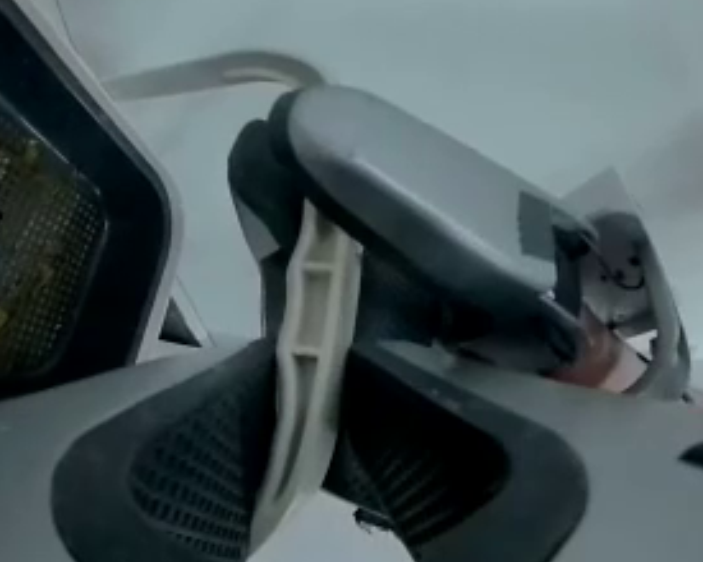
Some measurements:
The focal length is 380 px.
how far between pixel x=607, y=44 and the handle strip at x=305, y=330 Estimated: 0.260 m.
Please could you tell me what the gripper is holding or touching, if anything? The gripper is holding a pale, cream-coloured strip with raised edges and cross ribs.
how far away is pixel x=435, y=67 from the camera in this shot 0.220 m from the camera.
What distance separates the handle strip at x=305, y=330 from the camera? The camera is 0.103 m from the handle strip at x=305, y=330.
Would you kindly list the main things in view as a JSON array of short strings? ["pale ribbed strip", "dark gripper fingers with ridged pads", "rounded silver-grey object", "pale tube or cable", "dark-framed panel with a mesh-like window"]
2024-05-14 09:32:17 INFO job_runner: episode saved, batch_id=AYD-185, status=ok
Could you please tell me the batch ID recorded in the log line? The batch ID is AYD-185.
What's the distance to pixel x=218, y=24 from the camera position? I'd estimate 0.199 m.
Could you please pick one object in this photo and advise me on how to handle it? Please move the smooth silver-grey object slowly and gently, so that its casing isn't scratched and the parts at its far end aren't snagged.
